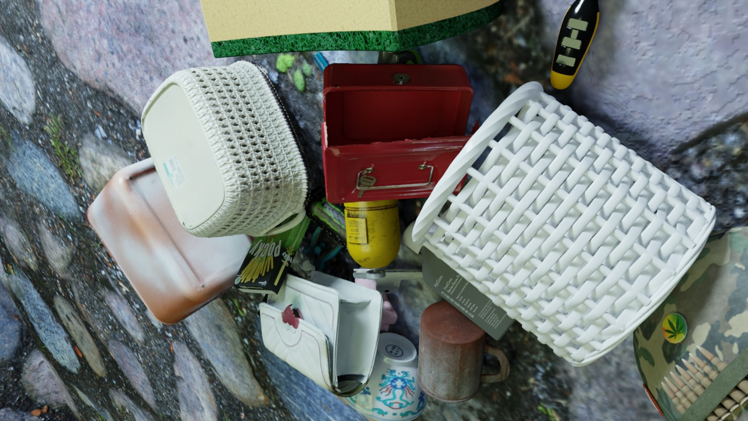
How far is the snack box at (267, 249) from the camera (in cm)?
81.2
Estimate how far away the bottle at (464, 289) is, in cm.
67.6
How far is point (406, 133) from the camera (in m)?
0.515
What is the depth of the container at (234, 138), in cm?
74.3
